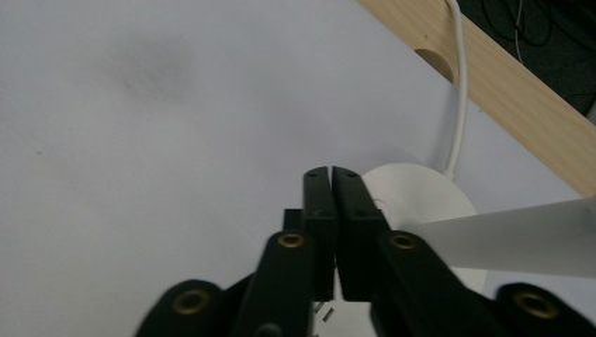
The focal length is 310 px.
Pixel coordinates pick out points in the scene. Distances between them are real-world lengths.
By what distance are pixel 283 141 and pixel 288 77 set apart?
0.050 m

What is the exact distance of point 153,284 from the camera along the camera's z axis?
17.8 cm

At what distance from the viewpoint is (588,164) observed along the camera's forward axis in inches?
10.92

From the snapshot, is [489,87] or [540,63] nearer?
[489,87]

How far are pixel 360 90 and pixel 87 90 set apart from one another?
190mm

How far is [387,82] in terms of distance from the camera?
9.49 inches

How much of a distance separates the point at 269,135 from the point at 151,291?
0.395 feet

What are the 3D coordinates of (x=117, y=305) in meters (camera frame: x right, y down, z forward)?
(-0.102, 0.078, 0.172)

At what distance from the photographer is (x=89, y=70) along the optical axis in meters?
0.204

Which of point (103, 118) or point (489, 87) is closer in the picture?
point (103, 118)

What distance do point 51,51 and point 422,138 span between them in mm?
268

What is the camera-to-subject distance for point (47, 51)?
0.667 ft

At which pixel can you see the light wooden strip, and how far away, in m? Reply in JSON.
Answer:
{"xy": [508, 84], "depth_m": 0.290}

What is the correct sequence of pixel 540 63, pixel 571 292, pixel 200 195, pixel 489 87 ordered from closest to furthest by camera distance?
pixel 200 195 → pixel 571 292 → pixel 489 87 → pixel 540 63

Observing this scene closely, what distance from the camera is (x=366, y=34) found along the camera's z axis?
0.820ft

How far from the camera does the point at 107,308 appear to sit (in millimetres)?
171

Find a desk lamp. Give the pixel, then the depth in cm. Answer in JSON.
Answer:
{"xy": [423, 204], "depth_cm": 18.9}

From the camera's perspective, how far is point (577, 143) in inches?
11.07

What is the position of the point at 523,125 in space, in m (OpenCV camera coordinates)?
(0.208, -0.039, 0.279)
